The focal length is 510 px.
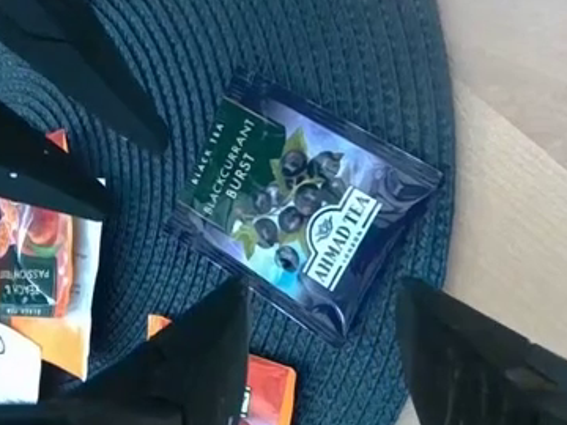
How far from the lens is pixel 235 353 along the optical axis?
84 mm

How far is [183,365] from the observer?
2.61 inches

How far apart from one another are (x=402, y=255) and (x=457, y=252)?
1.6 centimetres

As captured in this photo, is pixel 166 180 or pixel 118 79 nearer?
pixel 118 79

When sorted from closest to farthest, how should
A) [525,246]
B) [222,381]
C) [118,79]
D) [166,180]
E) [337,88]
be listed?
[222,381], [118,79], [525,246], [337,88], [166,180]

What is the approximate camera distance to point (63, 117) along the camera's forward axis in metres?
0.212

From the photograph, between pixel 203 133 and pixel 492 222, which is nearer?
pixel 492 222

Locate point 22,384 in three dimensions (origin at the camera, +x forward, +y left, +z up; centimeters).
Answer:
(22.1, 11.5, -7.6)

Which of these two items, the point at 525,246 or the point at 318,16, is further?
the point at 318,16

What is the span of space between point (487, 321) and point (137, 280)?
5.87 inches

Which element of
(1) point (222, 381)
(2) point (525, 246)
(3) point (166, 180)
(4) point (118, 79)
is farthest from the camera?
(3) point (166, 180)

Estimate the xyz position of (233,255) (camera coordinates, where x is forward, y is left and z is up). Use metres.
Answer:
(0.176, 0.017, -0.015)

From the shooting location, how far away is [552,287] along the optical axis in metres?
0.141

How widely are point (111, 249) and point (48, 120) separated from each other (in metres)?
0.064

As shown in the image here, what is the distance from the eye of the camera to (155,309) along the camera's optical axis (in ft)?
0.648

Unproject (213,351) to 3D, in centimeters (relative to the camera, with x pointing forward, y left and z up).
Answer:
(7.1, 1.0, -2.0)

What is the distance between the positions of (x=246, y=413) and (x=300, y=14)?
0.449 ft

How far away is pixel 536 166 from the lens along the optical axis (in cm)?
14.2

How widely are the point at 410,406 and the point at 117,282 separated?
122mm

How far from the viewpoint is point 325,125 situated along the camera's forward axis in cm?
16.3

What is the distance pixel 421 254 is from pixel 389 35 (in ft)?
0.220

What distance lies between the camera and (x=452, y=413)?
0.083 m

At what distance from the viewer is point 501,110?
145mm
